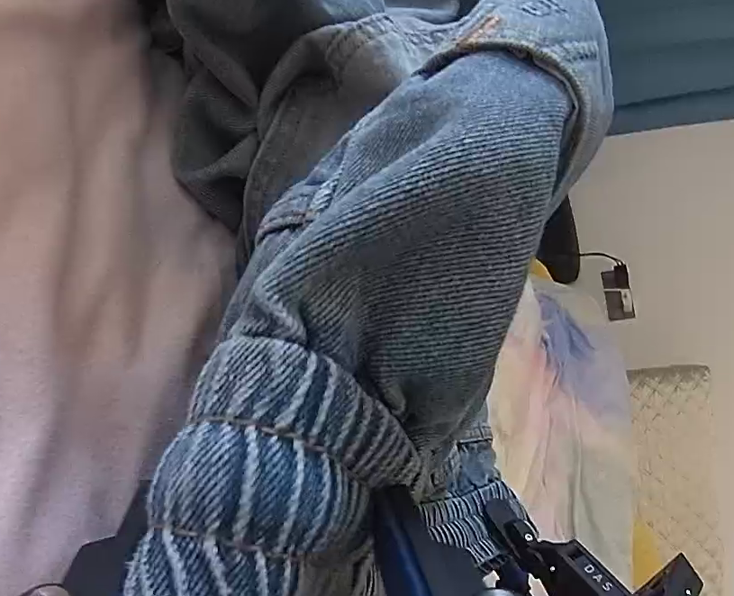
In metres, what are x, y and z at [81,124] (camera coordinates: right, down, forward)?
(-0.083, -0.055, 0.145)

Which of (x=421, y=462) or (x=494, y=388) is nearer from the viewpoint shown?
(x=421, y=462)

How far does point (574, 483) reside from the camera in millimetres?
917

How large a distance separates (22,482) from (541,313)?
3.565 feet

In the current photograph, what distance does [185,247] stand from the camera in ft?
0.597

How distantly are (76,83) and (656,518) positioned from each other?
1.428m

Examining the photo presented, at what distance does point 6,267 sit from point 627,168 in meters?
2.004

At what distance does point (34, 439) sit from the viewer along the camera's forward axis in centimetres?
10.9

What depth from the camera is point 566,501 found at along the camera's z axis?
89.2 centimetres

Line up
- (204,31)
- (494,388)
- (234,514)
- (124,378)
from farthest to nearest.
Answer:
(494,388), (204,31), (124,378), (234,514)

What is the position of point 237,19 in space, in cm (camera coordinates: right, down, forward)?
(-3.9, -9.4, 16.5)

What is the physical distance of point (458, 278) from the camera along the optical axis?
4.27 inches

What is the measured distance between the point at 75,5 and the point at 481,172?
5.62 inches

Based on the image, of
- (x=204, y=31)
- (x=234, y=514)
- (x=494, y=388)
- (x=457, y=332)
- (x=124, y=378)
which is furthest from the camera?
(x=494, y=388)

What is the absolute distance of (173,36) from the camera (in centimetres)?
19.2

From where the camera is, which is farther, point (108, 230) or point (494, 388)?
point (494, 388)

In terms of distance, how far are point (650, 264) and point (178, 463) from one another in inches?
69.70

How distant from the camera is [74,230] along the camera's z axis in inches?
5.35

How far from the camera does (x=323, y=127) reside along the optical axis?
0.181 metres

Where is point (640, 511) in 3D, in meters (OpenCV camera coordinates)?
(0.699, 0.495, 1.175)

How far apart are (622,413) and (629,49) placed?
1.196 meters

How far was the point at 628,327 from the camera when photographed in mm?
1524

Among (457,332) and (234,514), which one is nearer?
(234,514)
